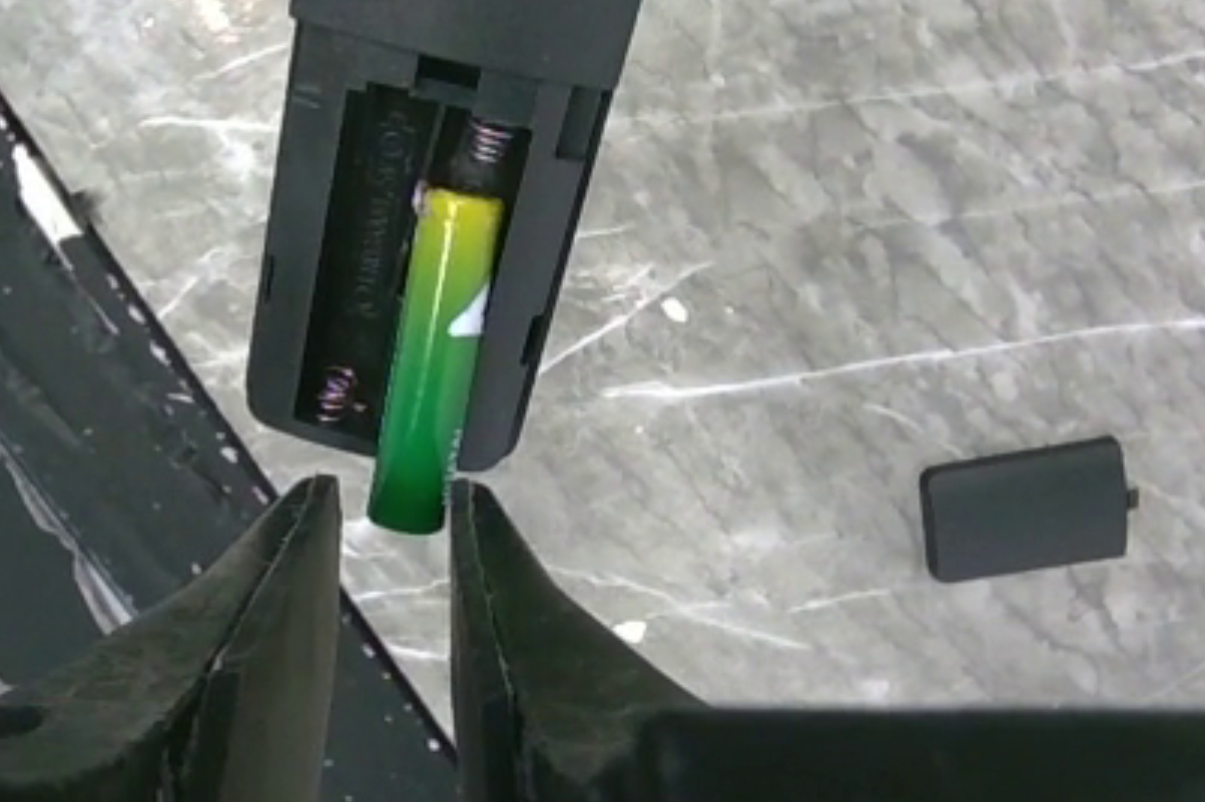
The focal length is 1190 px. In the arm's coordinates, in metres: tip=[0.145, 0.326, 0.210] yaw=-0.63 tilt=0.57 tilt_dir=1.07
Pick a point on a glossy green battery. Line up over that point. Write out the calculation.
Glossy green battery: at (452, 256)
Spot straight below the gripper: (388, 498)
Error right in the image ≈ 0.008 m
Error up in the image ≈ 0.031 m
Image right, in the arm's axes = (cos(yaw), sin(yaw)) = (cos(-0.63), sin(-0.63)) = (0.808, -0.589)
Image up, in the arm's axes = (-sin(yaw), cos(yaw)) = (0.589, 0.808)
Move = error right × image right + error up × image up = 0.008 × (0.808, -0.589) + 0.031 × (0.589, 0.808) = (0.025, 0.020) m
Target = tip + move = (0.145, 0.326) + (0.025, 0.020) = (0.170, 0.346) m
Distance to move = √(0.025² + 0.020²) = 0.032 m
Already lined up (within 0.02 m)? 0.032 ≥ 0.02, so no
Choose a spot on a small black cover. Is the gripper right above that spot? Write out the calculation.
Small black cover: at (1014, 512)
Spot straight below the gripper: (388, 498)
Error right in the image ≈ 0.160 m
Error up in the image ≈ -0.090 m
Image right, in the arm's axes = (cos(yaw), sin(yaw)) = (cos(-0.63), sin(-0.63)) = (0.808, -0.589)
Image up, in the arm's axes = (-sin(yaw), cos(yaw)) = (0.589, 0.808)
Move = error right × image right + error up × image up = 0.160 × (0.808, -0.589) + (-0.090) × (0.589, 0.808) = (0.076, -0.167) m
Target = tip + move = (0.145, 0.326) + (0.076, -0.167) = (0.221, 0.159) m
Distance to move = √(0.076² + (-0.167)²) = 0.183 m
Lined up (within 0.02 m)? 0.183 ≥ 0.02, so no
